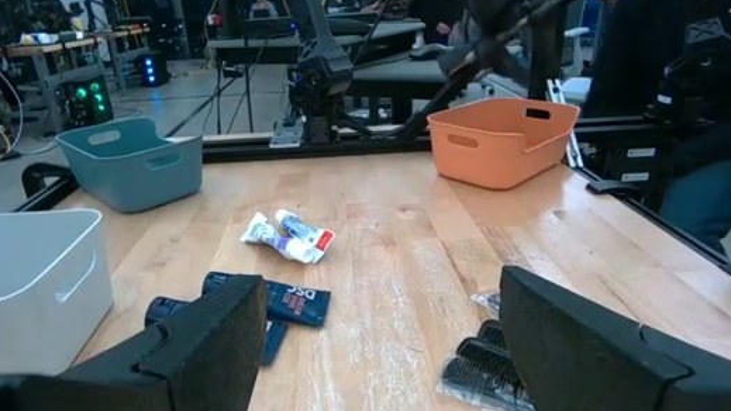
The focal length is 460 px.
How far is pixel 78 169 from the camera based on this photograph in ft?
1.928

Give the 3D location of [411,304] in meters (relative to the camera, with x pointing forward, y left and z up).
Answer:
(0.380, -0.038, -0.082)

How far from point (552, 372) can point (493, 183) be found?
52.3 centimetres

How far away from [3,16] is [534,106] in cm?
413.2

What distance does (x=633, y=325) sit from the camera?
0.254ft

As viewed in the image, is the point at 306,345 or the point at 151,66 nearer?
the point at 306,345

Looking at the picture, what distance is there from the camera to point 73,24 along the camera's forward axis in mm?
3544

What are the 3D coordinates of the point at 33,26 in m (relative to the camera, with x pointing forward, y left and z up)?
(3.356, 2.586, 1.398)

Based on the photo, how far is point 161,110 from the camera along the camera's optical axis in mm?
3575

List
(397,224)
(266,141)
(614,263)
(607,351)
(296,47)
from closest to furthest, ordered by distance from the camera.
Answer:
(607,351) → (614,263) → (397,224) → (266,141) → (296,47)

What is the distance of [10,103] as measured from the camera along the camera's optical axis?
359.9 cm

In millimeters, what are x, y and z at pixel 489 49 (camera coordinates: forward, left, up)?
(544, -145, 184)

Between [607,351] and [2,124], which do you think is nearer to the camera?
[607,351]

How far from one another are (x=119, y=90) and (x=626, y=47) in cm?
438.2

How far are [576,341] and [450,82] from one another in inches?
27.00

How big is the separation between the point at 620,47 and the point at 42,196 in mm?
991

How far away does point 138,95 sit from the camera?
404.1 cm

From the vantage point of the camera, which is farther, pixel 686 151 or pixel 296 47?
pixel 296 47

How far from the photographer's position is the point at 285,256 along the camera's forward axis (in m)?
0.446

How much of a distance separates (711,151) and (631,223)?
42.2 centimetres

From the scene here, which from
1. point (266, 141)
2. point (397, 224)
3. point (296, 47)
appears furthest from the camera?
point (296, 47)

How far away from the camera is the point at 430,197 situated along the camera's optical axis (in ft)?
1.909

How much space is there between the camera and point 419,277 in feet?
1.369
